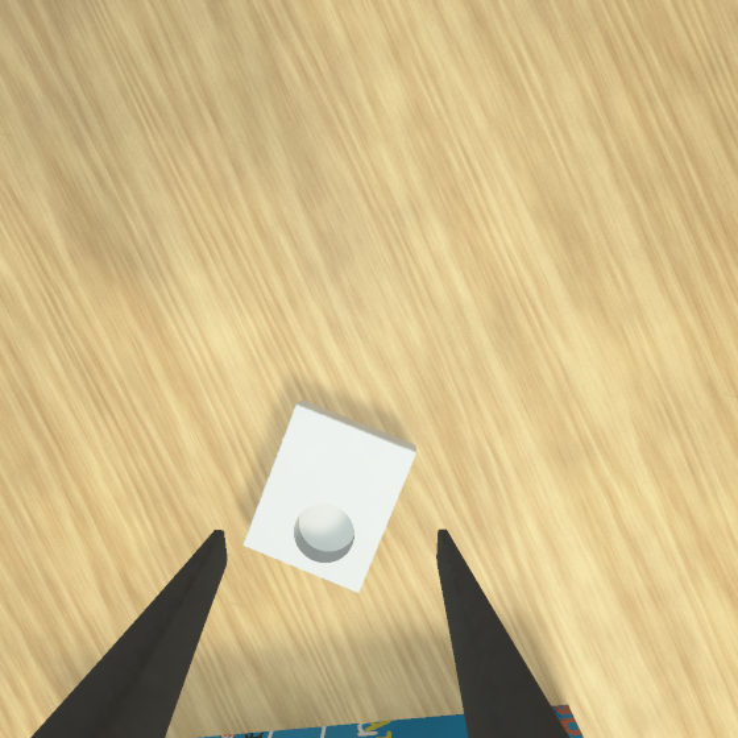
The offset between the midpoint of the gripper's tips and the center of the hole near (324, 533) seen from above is 24 millimetres.
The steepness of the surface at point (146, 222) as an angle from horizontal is 0°.
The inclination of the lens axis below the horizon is 84°.
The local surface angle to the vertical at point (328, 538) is 90°.
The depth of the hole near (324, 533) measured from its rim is 9 millimetres.
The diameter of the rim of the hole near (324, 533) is 25 millimetres.
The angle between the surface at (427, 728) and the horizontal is 90°.
